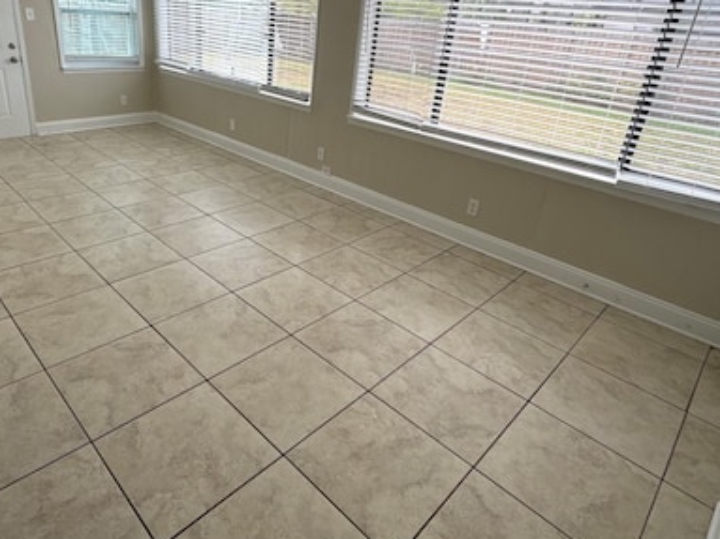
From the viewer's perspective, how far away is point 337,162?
13.1ft

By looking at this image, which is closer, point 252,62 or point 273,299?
point 273,299

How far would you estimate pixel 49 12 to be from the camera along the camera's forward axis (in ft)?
13.8

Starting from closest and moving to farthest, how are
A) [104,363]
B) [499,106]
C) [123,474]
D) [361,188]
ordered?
1. [123,474]
2. [104,363]
3. [499,106]
4. [361,188]

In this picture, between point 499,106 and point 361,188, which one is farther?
point 361,188

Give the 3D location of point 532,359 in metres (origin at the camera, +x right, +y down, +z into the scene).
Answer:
(0.82, 0.41, 2.50)

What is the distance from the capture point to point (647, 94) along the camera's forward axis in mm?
2537

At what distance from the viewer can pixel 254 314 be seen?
247cm

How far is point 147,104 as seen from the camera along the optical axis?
5.46 m

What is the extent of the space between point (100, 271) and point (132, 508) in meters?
1.53

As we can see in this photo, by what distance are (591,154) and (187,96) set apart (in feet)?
14.0

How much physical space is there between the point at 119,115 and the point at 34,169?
5.78 ft

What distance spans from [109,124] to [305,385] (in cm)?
473

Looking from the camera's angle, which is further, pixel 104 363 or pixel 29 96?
pixel 29 96

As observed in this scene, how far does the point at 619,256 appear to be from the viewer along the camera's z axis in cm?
293

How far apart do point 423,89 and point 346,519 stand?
107 inches

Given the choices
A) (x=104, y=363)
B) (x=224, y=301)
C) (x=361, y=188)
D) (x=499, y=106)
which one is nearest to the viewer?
(x=104, y=363)

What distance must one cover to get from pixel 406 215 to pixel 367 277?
97cm

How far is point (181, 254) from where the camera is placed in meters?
2.89

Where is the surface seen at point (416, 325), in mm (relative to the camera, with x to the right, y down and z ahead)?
(274, 274, 2605)

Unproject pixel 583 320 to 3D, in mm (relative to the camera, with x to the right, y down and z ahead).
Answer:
(1224, 249, 2872)

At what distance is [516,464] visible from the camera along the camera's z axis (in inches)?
76.6

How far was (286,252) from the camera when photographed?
3106mm
